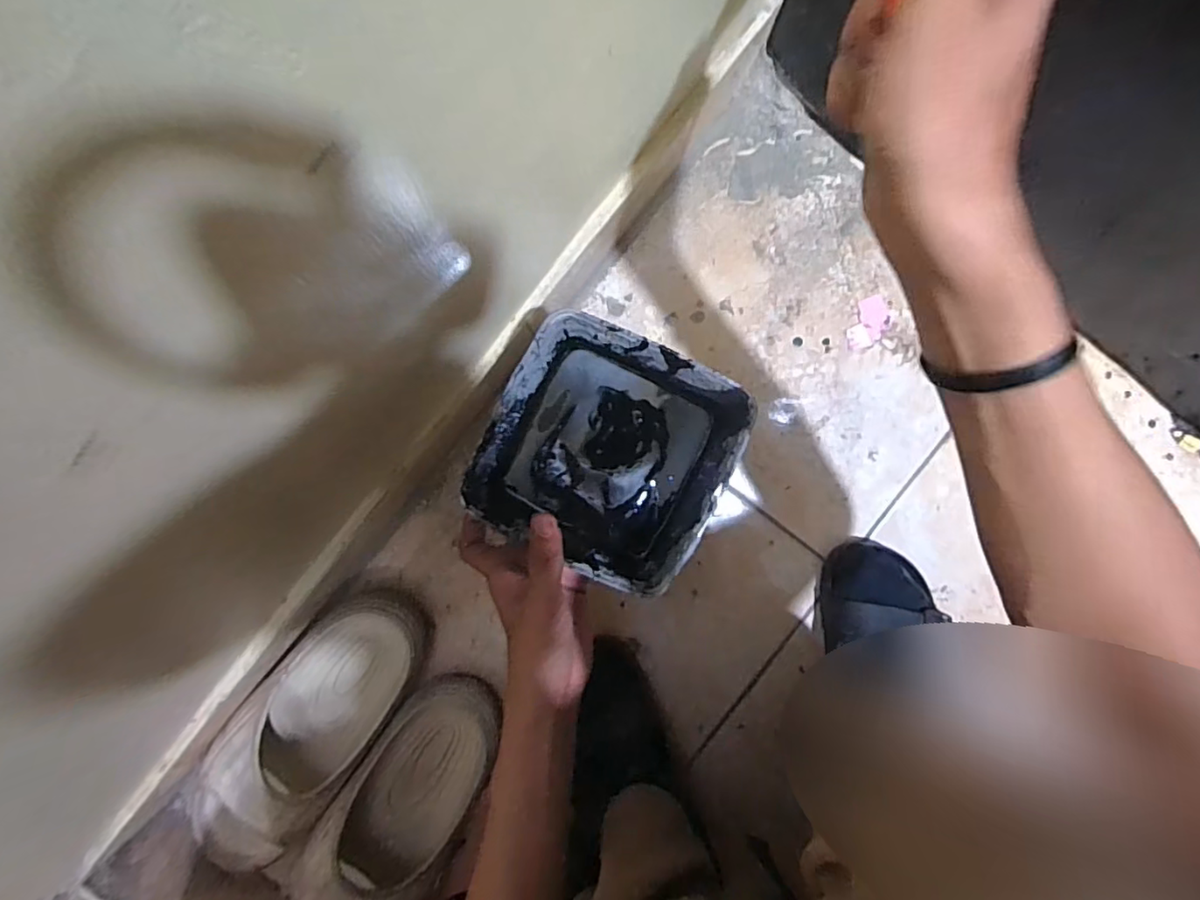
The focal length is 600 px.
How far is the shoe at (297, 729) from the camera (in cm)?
56.3
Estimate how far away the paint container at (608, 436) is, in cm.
44.2
